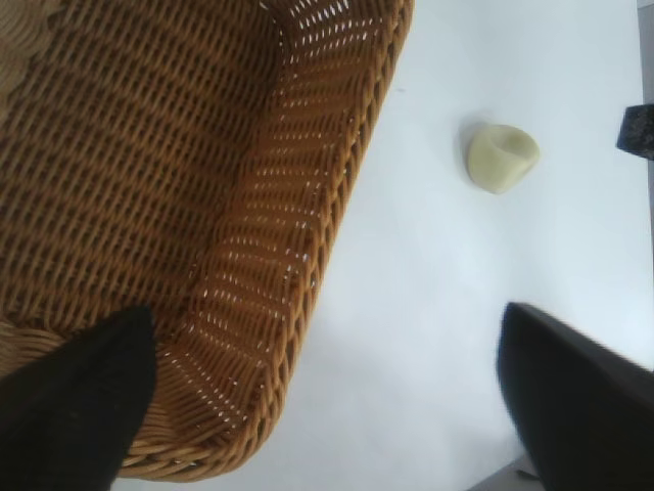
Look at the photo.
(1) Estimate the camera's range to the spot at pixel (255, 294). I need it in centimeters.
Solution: Roughly 27.4 centimeters
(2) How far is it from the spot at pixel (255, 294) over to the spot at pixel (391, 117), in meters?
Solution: Roughly 0.193 meters
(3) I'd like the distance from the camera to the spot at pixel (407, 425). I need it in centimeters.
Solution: Roughly 42.0 centimeters
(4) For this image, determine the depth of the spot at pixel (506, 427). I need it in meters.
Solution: Roughly 0.487 meters
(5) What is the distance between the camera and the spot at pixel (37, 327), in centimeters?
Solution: Roughly 25.8 centimeters
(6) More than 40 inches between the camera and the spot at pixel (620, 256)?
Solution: No
